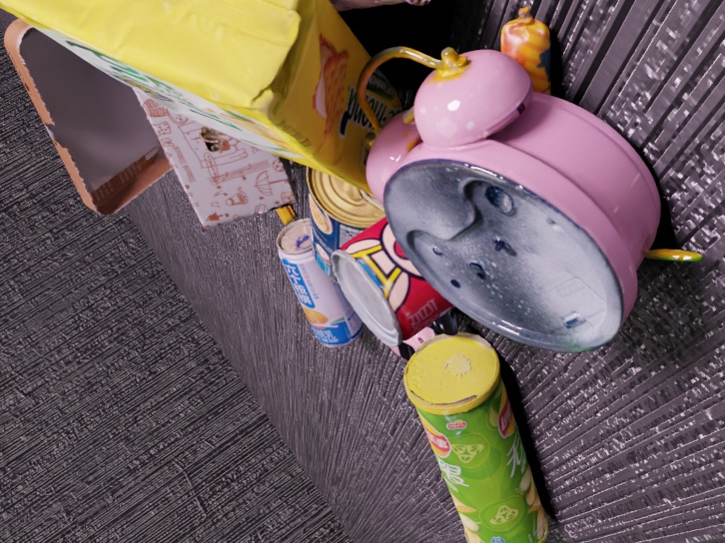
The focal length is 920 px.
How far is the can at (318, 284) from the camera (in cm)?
91.1
